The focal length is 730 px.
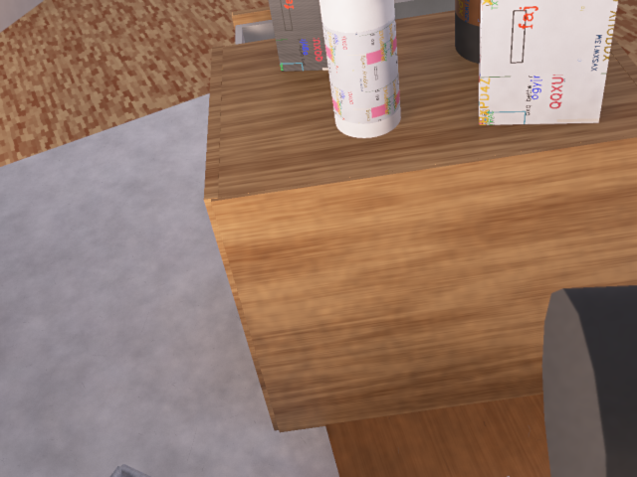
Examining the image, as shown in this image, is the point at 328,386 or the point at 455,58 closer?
the point at 455,58

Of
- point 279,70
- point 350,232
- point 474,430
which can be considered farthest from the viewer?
point 474,430

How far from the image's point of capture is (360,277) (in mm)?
691

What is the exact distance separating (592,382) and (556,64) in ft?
1.389

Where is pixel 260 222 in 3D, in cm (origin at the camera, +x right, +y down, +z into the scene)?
(-5.0, -1.4, 63.4)

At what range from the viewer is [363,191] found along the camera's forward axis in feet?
2.034

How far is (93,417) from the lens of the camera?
2.964ft

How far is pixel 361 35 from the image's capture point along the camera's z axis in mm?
585

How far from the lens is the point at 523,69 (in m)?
0.601

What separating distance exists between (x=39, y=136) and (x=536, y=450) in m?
2.345

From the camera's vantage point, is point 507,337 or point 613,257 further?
point 507,337

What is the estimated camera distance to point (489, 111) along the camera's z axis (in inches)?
24.93

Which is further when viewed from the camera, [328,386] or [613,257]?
[328,386]

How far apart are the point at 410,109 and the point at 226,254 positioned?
21.5cm

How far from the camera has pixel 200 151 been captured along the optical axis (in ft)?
4.241

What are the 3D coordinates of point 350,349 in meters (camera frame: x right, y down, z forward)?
(0.034, 0.115, 0.761)

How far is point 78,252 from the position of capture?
1.134 metres

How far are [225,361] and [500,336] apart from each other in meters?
0.360

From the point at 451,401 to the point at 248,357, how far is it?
265mm

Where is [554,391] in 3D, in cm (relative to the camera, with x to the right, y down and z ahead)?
(9.5, 6.1, 29.4)

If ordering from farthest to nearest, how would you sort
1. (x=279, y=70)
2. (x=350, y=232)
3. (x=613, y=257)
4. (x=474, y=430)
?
(x=474, y=430) > (x=279, y=70) > (x=613, y=257) > (x=350, y=232)

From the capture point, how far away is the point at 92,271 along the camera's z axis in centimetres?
109.9

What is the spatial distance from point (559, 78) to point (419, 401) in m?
0.404
